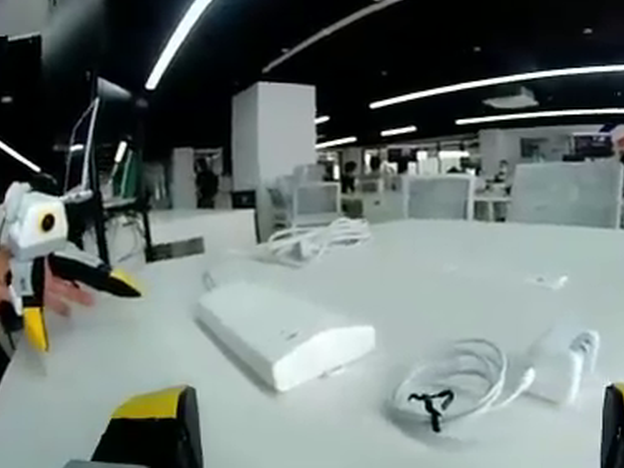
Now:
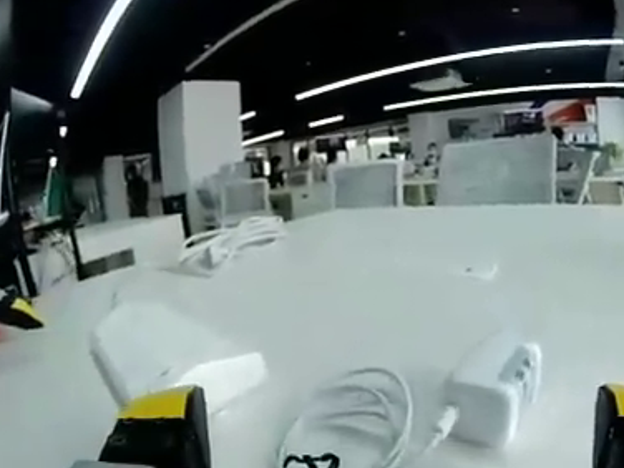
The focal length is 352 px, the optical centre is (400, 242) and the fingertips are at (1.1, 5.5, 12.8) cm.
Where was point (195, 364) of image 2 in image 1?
[317, 331]
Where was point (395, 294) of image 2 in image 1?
[479, 293]
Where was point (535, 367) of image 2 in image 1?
[593, 346]
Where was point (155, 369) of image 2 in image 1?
[280, 333]
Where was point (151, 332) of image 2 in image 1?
[265, 304]
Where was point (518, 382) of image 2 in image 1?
[582, 353]
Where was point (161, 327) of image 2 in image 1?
[274, 301]
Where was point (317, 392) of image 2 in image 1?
[427, 355]
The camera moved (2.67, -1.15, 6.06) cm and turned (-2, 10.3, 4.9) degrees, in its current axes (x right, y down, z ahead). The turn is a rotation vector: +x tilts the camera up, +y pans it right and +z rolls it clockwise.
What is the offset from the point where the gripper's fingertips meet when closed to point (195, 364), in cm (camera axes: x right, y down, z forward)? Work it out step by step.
Same point in image 1: (317, 331)
Lens distortion: too large to triangulate
Depth by eye ≈ 17.4 cm
Right of the camera ≈ -12.2 cm
Down from the camera ≈ 7.3 cm
From the fingertips = (right, down, depth) − fingertips = (-12.2, 7.3, 17.4) − (1.1, 5.5, 12.8) = (-13.3, 1.8, 4.6) cm
If I closed now, would that point be between the fingertips? no
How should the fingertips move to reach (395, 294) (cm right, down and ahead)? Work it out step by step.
Same point in image 1: (479, 293)
Lens distortion: too large to triangulate
Depth by eye ≈ 36.1 cm
Right of the camera = (x − centre x) × depth / focal length = (395 − 400) × 36.1 / 352 = -0.5 cm
Down from the camera = (y − centre y) × depth / focal length = (294 − 242) × 36.1 / 352 = 5.3 cm
From the fingertips = (right, down, depth) − fingertips = (-0.5, 5.3, 36.1) − (1.1, 5.5, 12.8) = (-1.6, -0.2, 23.3) cm
If I closed now, would that point be between the fingertips? no
